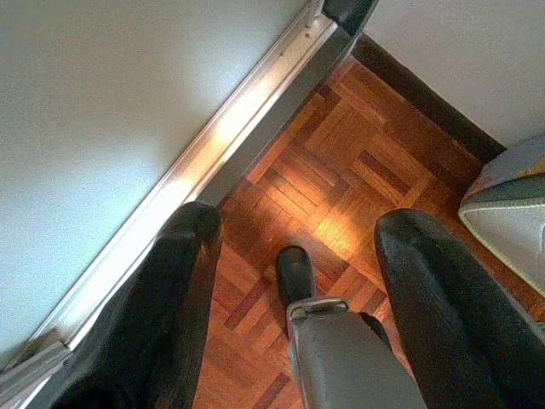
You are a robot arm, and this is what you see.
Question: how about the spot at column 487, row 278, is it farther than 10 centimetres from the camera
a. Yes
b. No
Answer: b

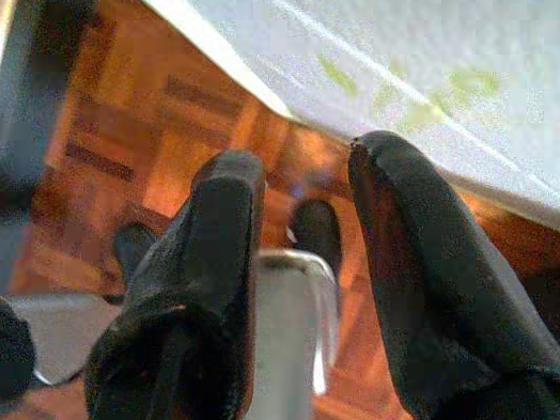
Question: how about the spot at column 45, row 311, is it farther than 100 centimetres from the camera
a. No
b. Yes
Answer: a

